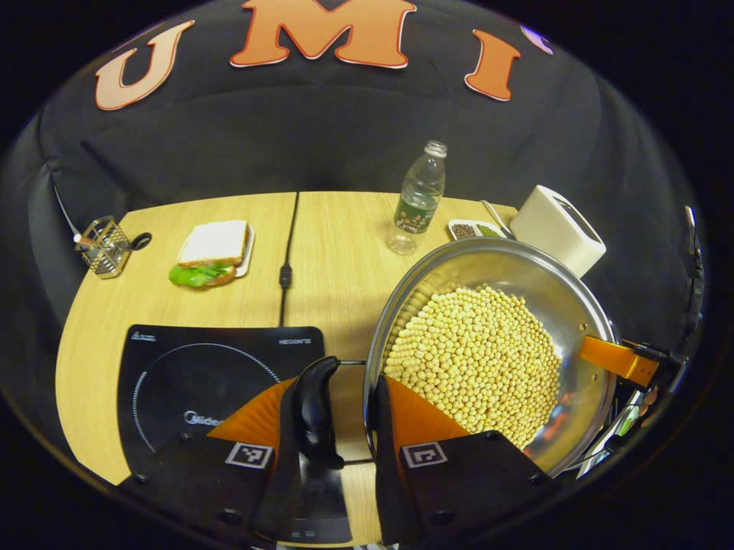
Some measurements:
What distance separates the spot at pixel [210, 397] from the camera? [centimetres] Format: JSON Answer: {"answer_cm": 19.0}
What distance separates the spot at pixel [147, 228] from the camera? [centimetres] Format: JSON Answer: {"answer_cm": 41.1}
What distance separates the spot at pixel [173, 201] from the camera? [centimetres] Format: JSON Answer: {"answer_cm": 49.4}
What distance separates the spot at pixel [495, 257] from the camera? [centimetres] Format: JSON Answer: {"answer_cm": 21.5}
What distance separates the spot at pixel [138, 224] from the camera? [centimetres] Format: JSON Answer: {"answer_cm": 41.5}
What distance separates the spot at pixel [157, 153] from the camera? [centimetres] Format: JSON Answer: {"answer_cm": 36.8}
